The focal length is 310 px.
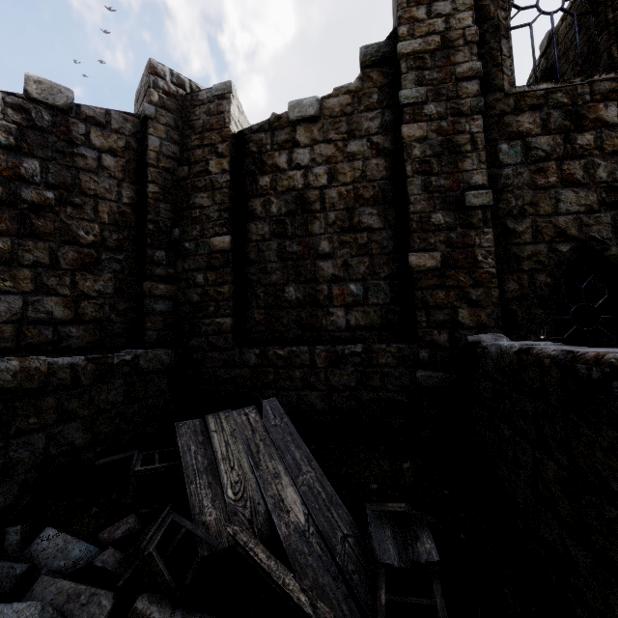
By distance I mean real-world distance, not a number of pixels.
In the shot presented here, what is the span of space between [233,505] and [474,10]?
9.00 metres

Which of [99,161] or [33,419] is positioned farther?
[99,161]

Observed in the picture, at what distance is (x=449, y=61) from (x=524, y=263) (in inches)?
150

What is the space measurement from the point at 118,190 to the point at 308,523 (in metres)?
6.60

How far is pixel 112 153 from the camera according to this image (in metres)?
6.10

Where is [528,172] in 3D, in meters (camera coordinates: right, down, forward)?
(3.79, -2.36, 5.33)

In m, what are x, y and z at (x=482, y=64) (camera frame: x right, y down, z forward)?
(3.19, -4.50, 5.68)

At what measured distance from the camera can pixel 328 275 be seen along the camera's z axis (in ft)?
19.7

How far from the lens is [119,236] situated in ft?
20.0

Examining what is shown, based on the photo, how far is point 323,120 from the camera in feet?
20.6

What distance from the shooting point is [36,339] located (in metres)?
5.17

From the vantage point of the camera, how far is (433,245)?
5270 mm

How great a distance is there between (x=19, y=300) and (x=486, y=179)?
7.97 meters

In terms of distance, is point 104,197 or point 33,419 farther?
point 104,197

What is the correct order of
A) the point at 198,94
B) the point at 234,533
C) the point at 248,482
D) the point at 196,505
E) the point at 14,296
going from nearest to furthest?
the point at 234,533
the point at 196,505
the point at 248,482
the point at 14,296
the point at 198,94

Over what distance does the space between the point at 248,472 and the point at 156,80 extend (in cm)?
769

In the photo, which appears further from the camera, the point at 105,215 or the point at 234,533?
the point at 105,215

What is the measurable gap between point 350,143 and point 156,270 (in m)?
4.62

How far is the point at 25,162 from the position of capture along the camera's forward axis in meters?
5.23

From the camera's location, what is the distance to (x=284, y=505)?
10.8ft

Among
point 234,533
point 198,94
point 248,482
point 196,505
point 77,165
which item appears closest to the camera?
point 234,533

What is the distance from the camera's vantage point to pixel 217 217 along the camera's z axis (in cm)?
635

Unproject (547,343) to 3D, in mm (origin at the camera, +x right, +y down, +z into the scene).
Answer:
(2219, 320, 2881)
